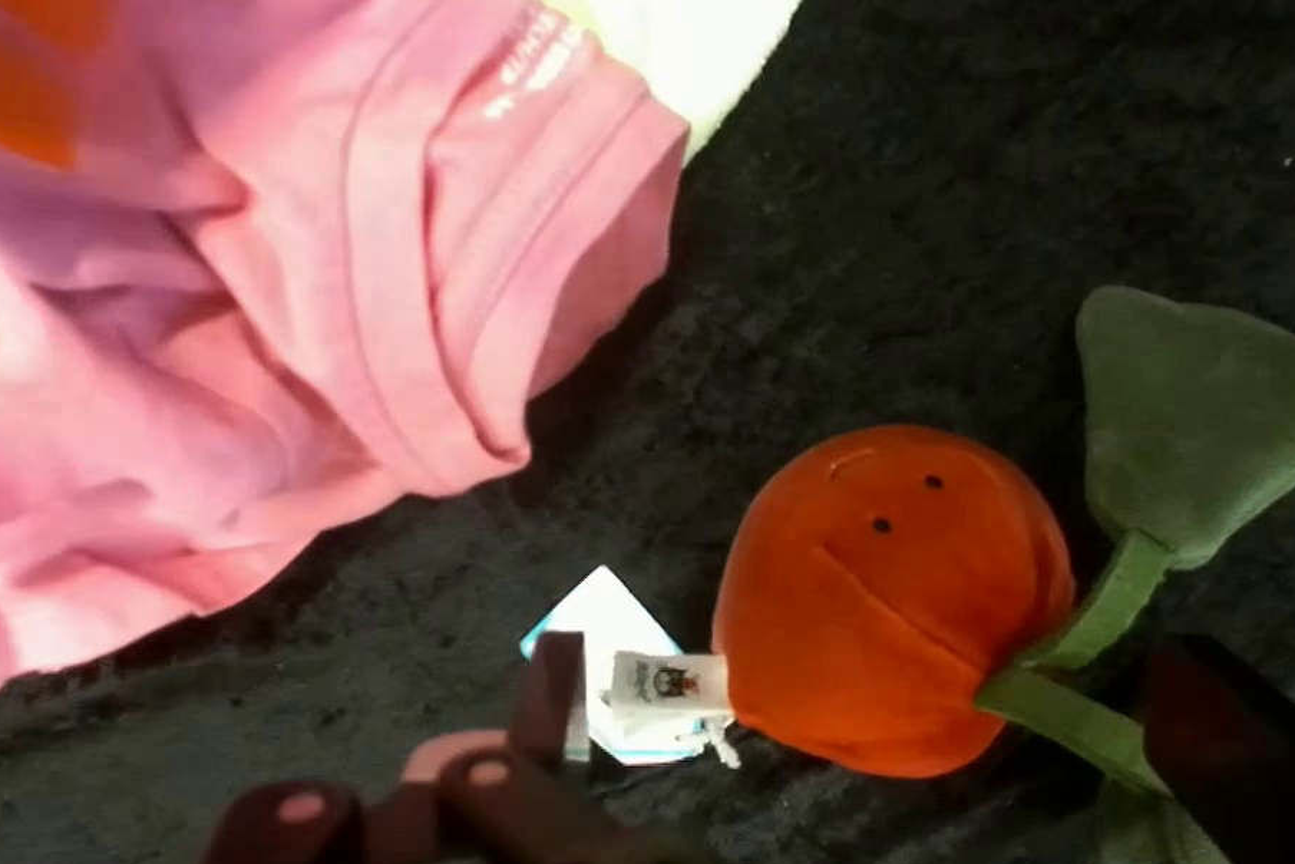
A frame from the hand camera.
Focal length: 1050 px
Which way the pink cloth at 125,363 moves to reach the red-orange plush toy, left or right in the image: right.
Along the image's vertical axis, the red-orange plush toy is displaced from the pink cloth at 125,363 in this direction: down.
